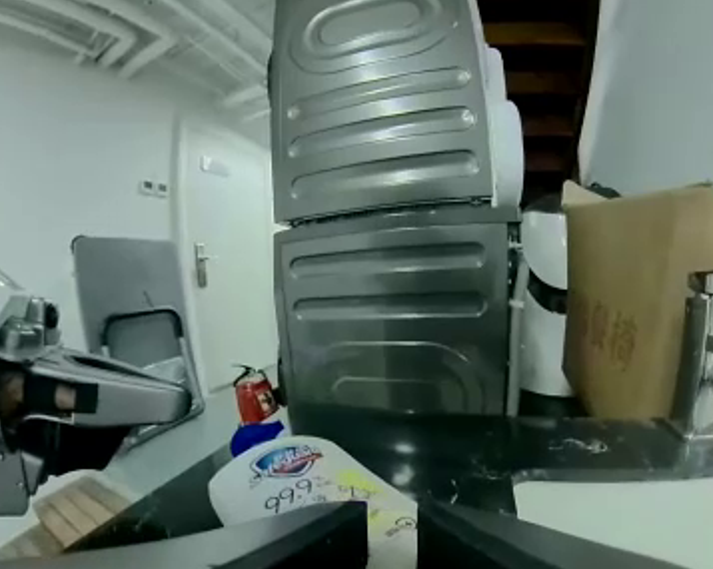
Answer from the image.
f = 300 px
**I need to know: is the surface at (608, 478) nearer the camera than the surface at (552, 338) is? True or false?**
true

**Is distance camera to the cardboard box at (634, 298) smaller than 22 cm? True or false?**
false

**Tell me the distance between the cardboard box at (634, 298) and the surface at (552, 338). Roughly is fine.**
I'd say 77 cm.

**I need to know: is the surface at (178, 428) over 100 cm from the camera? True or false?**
true

